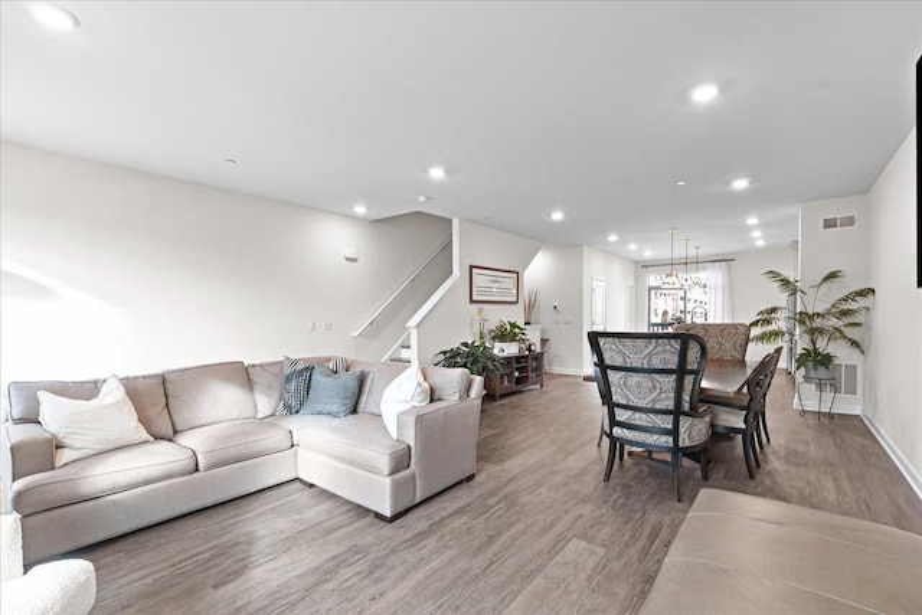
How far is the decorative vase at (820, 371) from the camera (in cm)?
468.4
